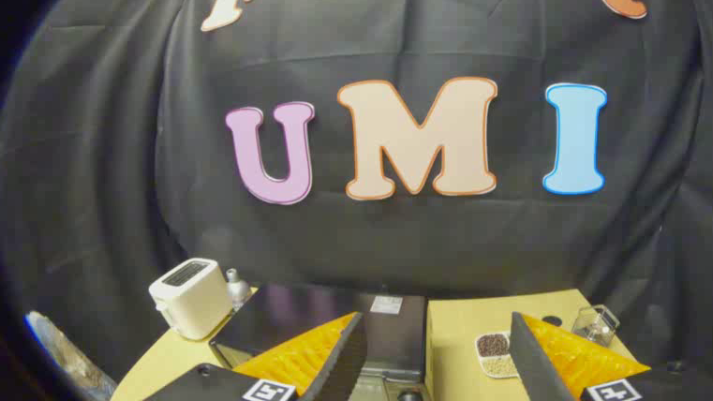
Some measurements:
Estimate depth: the point at (608, 213). It's about 58.6 centimetres away.
Range to the point at (348, 250)? Somewhere near 81.4 centimetres.
Estimate the distance between the camera and the point at (413, 362). Looks like 35.9 centimetres.
